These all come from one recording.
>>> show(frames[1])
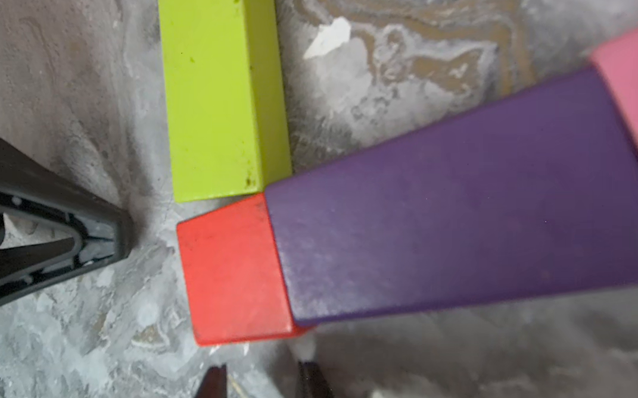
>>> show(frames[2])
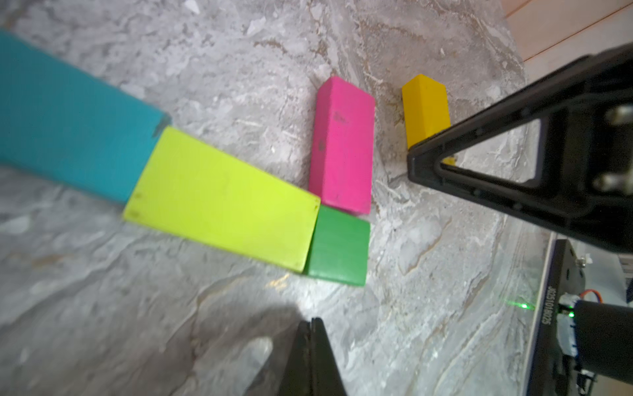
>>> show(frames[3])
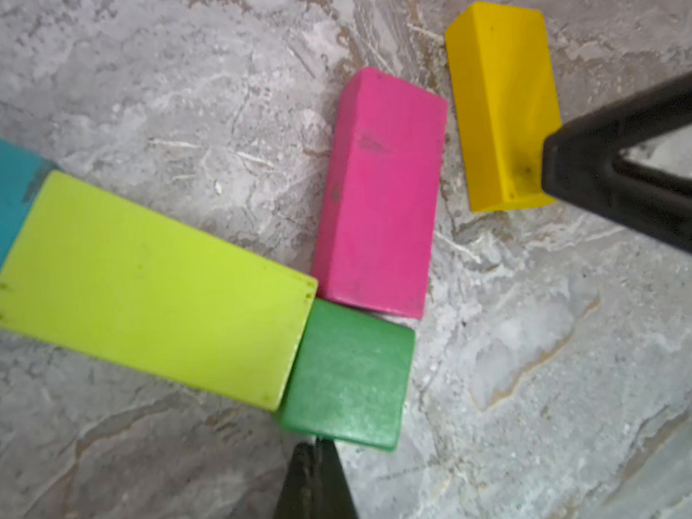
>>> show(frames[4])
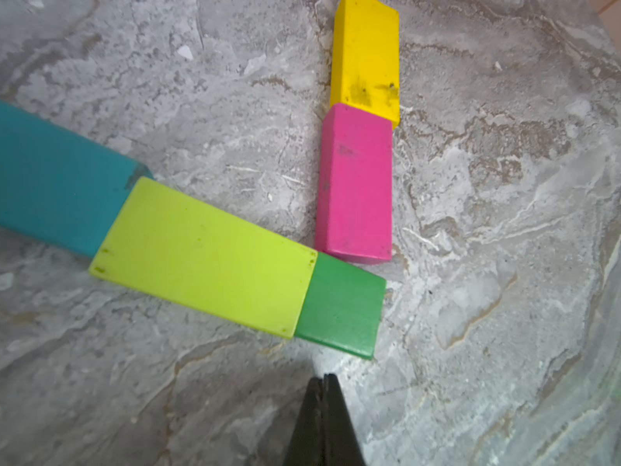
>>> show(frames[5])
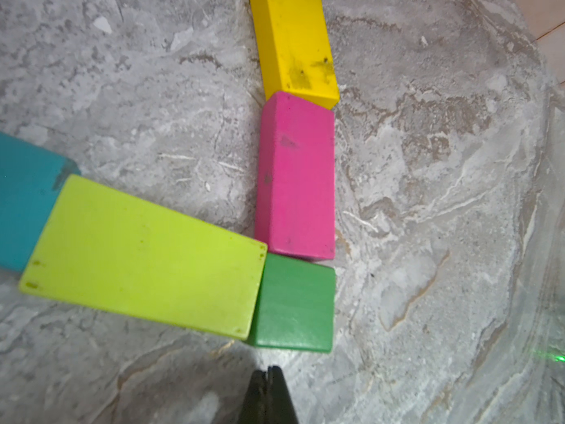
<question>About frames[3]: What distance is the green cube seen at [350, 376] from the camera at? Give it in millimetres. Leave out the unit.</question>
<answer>90</answer>
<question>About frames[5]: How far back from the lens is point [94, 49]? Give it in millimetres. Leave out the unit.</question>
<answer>91</answer>
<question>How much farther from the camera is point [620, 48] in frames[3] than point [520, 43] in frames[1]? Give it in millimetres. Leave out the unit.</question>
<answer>88</answer>
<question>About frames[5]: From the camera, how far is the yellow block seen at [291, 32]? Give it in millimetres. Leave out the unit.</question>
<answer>117</answer>
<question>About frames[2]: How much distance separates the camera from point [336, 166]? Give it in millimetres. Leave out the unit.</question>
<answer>99</answer>
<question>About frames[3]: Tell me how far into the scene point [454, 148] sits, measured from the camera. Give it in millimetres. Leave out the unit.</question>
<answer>126</answer>
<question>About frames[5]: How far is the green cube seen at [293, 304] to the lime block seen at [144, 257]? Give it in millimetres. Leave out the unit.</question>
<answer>49</answer>
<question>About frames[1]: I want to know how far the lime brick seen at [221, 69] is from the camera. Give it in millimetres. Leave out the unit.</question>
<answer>92</answer>
